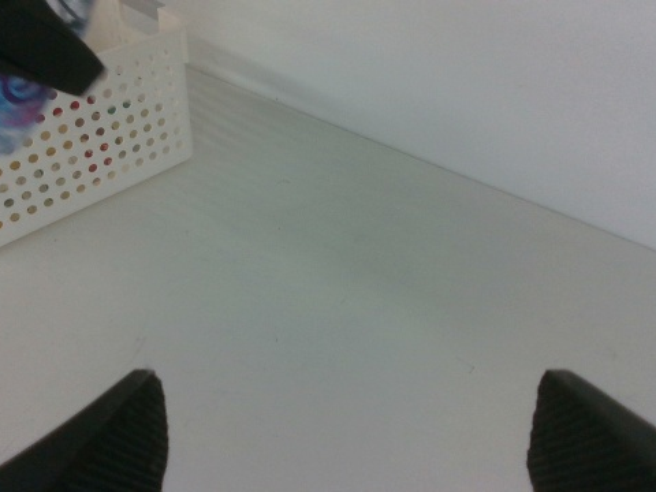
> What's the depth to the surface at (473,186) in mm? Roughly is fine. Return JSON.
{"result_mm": 629}
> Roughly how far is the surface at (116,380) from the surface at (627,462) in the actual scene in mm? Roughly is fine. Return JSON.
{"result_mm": 422}
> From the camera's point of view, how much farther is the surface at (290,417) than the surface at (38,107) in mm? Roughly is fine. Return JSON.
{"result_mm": 132}
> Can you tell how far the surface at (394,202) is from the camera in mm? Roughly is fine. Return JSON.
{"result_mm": 611}
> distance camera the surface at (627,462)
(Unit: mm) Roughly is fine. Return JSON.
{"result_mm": 86}
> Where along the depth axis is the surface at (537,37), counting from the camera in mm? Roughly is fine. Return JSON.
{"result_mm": 510}
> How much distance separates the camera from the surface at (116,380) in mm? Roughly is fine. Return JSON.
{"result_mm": 453}
